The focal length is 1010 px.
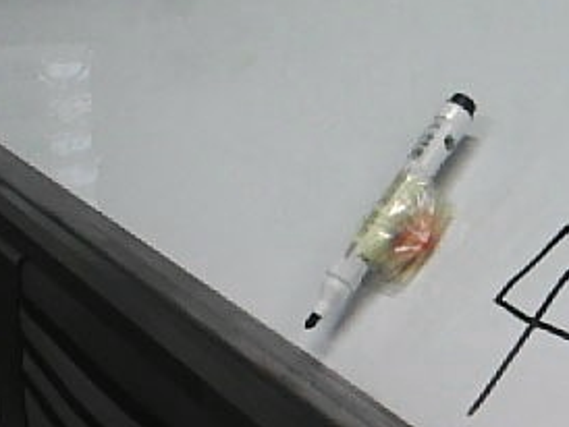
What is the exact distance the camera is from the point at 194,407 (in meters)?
0.640

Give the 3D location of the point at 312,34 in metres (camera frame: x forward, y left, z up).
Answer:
(0.606, -0.017, 0.106)

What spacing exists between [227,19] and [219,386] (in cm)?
25.8

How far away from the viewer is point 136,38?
736mm

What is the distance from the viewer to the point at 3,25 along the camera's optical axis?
888 mm

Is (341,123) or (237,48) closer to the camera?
(341,123)

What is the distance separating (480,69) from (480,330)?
15.0 centimetres

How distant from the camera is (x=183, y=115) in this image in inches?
25.37

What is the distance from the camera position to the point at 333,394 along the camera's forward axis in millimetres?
437

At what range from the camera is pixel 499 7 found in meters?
0.514

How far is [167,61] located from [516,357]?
1.239 ft

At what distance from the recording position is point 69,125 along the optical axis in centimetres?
72.2

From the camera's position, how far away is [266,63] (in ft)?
2.031

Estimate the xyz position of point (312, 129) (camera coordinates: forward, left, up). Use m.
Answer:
(0.557, -0.015, 0.046)

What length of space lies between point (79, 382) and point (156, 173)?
0.806 ft

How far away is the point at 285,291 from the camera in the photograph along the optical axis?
1.634 feet

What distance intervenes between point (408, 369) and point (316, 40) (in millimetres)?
245

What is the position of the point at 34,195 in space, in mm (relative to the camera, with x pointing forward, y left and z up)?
(686, 160, 11)

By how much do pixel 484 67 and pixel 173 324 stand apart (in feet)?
0.695

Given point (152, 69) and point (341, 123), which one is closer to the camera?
point (341, 123)
